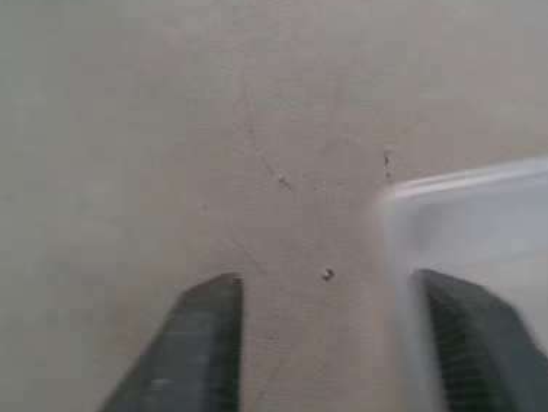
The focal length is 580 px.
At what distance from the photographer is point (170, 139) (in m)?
0.123

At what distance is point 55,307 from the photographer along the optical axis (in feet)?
0.355

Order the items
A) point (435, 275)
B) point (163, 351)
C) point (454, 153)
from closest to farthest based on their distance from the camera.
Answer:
1. point (163, 351)
2. point (435, 275)
3. point (454, 153)

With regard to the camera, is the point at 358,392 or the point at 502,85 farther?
the point at 502,85

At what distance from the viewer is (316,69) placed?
0.130m

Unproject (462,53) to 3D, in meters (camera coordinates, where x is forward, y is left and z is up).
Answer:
(0.130, -0.042, 0.034)

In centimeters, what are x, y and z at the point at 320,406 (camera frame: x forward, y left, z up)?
(9.9, -0.8, -3.6)

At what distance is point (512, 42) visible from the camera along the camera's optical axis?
0.131 m

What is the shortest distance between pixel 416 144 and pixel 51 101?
7.9 cm

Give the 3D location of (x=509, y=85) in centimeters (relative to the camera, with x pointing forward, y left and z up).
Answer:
(12.7, -5.1, 2.6)

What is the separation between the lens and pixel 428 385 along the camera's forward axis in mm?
99

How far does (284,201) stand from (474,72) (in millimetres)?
52

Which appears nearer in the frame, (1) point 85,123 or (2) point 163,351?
(2) point 163,351

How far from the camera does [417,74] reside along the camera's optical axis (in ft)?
0.422

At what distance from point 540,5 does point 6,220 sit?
12.6 centimetres

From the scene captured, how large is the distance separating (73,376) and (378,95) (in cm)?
8.4

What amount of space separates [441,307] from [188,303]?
0.122 feet

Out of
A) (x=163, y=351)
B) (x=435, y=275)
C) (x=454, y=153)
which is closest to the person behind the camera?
(x=163, y=351)

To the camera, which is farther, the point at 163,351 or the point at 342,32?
the point at 342,32

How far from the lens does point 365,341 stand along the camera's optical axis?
10.4 centimetres

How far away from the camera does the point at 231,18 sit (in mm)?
135

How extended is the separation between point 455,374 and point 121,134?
0.273 ft

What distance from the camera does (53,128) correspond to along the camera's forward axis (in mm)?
124
